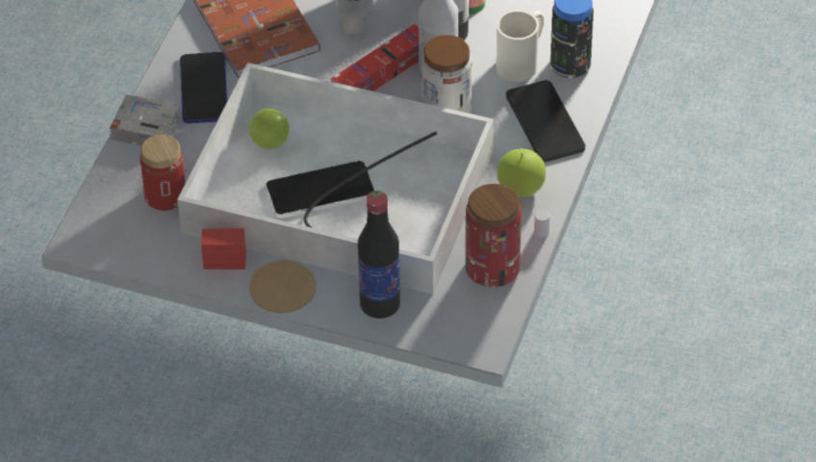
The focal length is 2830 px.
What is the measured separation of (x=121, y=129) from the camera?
4.369 metres

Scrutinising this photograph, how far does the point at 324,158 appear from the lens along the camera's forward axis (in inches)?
171.67

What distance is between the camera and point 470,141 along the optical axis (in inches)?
171.48

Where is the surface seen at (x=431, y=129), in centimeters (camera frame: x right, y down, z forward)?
(3.6, -15.7, 436.3)

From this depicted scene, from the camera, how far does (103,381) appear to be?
517.1cm

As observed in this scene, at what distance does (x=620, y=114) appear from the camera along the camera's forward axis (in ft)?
18.377

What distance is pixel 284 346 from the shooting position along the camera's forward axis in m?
5.220

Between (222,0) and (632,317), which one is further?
(632,317)

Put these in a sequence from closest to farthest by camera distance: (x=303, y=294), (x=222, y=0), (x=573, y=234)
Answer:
(x=303, y=294) → (x=222, y=0) → (x=573, y=234)

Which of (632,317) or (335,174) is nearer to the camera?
(335,174)

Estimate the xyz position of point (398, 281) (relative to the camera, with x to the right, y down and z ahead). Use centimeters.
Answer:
(-1.3, 7.4, 412.1)

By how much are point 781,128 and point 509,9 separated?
115.8 centimetres

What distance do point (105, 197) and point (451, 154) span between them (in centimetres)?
53.6

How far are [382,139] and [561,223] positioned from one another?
32.3 cm

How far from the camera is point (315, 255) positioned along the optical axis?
4203mm

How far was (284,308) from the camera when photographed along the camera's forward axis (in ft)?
13.654

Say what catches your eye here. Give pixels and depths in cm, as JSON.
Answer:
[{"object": "box", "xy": [223, 248], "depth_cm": 418.1}, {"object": "coaster", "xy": [282, 286], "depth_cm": 419.0}]

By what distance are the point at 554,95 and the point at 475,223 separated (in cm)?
41.7
